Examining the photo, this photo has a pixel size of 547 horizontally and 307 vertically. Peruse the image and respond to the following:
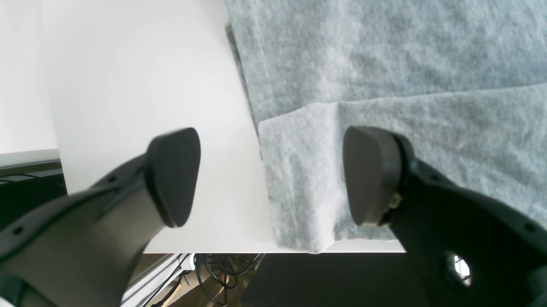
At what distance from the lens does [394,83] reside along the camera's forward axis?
6.90 inches

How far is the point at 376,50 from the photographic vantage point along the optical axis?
0.177 m

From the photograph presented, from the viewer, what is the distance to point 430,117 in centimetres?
16.9

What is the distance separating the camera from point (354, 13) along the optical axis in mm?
179

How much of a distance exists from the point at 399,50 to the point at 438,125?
0.206 feet

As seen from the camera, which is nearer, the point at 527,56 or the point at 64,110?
the point at 527,56

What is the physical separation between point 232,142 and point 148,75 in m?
0.119

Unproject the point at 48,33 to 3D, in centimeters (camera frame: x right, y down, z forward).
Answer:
(-28.1, -15.1, 27.8)

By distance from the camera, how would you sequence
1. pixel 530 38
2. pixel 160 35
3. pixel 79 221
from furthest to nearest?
pixel 160 35 > pixel 530 38 > pixel 79 221

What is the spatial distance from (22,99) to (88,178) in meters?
0.216

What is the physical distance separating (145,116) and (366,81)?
22.2 centimetres

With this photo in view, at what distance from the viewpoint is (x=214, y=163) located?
229mm

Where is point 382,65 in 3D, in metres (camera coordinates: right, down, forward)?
(0.080, -0.069, 0.176)

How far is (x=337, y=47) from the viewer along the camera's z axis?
185mm

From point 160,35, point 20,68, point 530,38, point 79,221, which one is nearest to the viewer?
point 79,221

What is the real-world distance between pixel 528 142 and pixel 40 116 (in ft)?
1.932

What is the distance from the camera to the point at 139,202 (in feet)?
0.236

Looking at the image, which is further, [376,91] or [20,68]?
[20,68]

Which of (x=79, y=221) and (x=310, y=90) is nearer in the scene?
(x=79, y=221)

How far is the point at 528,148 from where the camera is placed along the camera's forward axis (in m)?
0.153

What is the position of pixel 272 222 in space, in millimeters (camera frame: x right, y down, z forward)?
(-5, 60, 210)

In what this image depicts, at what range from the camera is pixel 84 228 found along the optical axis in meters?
0.058

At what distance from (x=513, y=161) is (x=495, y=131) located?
24 mm
